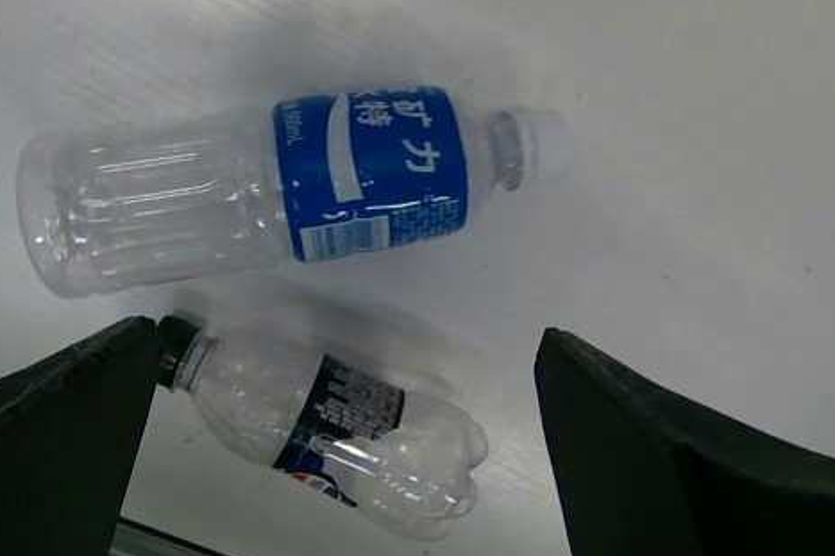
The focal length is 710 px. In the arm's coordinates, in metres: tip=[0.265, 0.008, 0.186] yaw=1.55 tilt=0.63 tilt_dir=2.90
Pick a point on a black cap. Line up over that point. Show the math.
Black cap: at (177, 331)
Where the gripper would land: (310, 223)
Gap right in the picture ≈ -0.055 m
Gap up in the picture ≈ -0.057 m
Picture right, in the arm's axes = (cos(yaw), sin(yaw)) = (cos(1.55), sin(1.55)) = (0.021, 1.000)
Picture up, in the arm's axes = (-sin(yaw), cos(yaw)) = (-1.000, 0.021)
Move = gap right × picture right + gap up × picture up = -0.055 × (0.021, 1.000) + (-0.057) × (-1.000, 0.021) = (0.056, -0.056) m
Target = tip + move = (0.265, 0.008) + (0.056, -0.056) = (0.321, -0.048) m
Distance to move = √(0.056² + (-0.056)²) = 0.079 m
Lined up before moving (within 0.02 m)? 0.079 ≥ 0.02, so no
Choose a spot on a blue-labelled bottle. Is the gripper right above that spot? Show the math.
Blue-labelled bottle: at (324, 177)
Where the gripper would land: (310, 223)
Gap right in the picture ≈ 0.006 m
Gap up in the picture ≈ 0.017 m
Picture right, in the arm's axes = (cos(yaw), sin(yaw)) = (cos(1.55), sin(1.55)) = (0.021, 1.000)
Picture up, in the arm's axes = (-sin(yaw), cos(yaw)) = (-1.000, 0.021)
Move = gap right × picture right + gap up × picture up = 0.006 × (0.021, 1.000) + 0.017 × (-1.000, 0.021) = (-0.017, 0.006) m
Target = tip + move = (0.265, 0.008) + (-0.017, 0.006) = (0.248, 0.014) m
Distance to move = √((-0.017)² + 0.006²) = 0.018 m
Lined up (within 0.02 m)? 0.018 < 0.02, so yes
